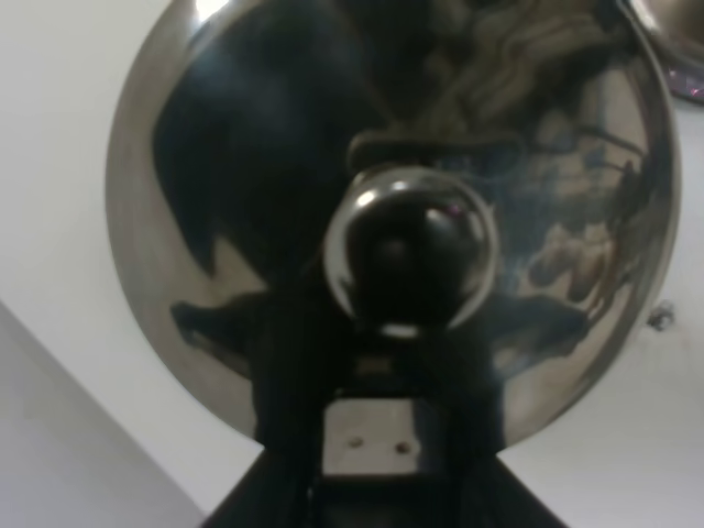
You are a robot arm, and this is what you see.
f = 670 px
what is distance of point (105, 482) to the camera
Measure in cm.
Point (105, 482) sits about 42.1 centimeters away.
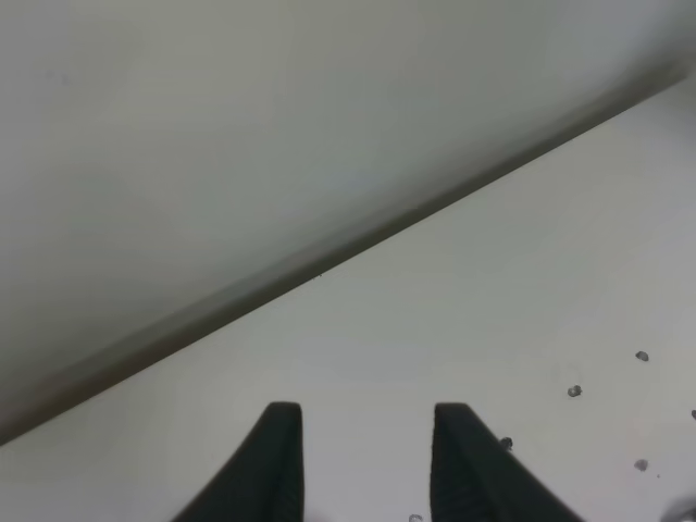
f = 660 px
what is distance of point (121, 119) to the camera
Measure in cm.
Point (121, 119) sits about 36.2 centimeters away.
